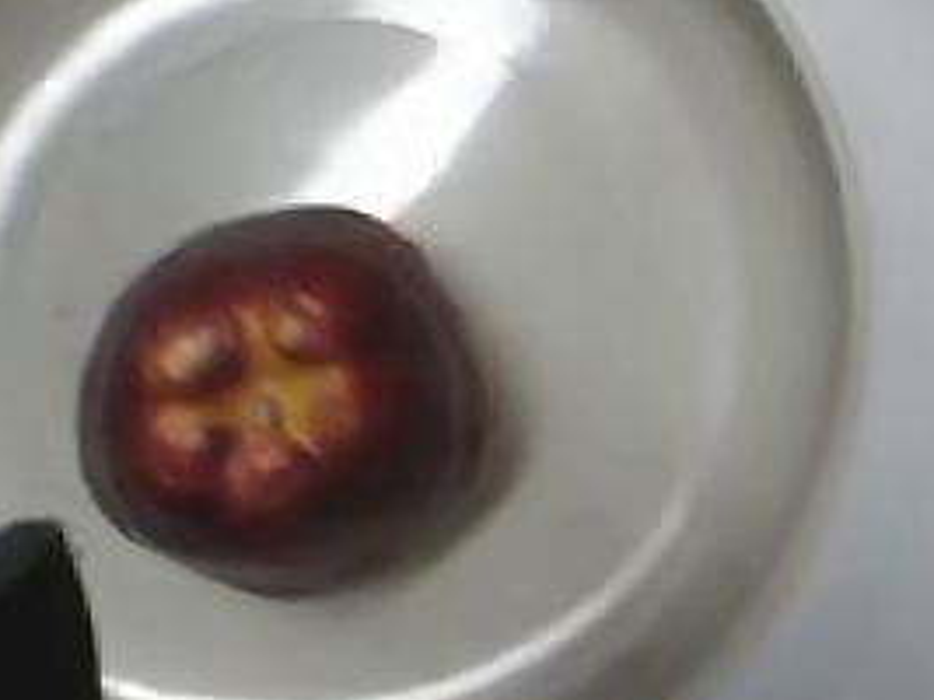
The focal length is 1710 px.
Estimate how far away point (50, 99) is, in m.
0.337
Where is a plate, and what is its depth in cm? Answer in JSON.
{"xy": [694, 43], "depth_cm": 32.7}
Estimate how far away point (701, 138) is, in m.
0.329
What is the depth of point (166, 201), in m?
0.337
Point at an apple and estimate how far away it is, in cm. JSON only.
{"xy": [278, 393], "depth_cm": 27.9}
